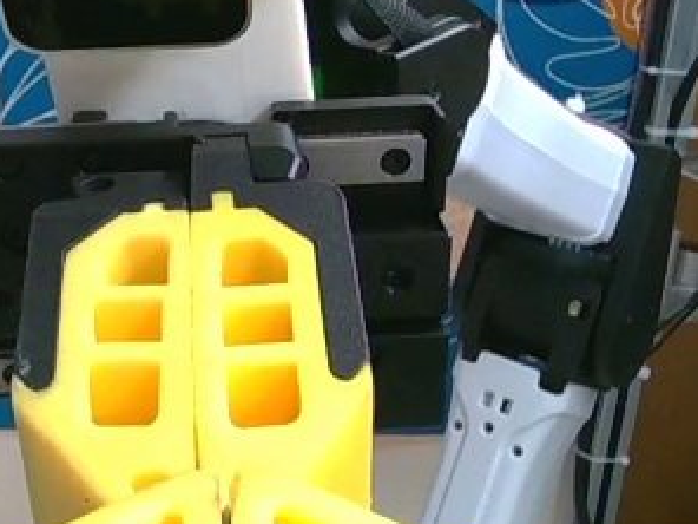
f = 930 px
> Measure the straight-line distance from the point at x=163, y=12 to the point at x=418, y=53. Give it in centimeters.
approx. 13.7 cm
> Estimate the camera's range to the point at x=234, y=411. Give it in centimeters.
approx. 13.0 cm
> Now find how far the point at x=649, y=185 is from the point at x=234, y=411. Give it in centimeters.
approx. 38.1 cm
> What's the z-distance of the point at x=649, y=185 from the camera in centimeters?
approx. 47.2 cm
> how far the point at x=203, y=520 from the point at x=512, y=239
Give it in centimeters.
approx. 42.0 cm
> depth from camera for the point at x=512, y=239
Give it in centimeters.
approx. 48.8 cm
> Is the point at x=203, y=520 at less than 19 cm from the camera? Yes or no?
yes
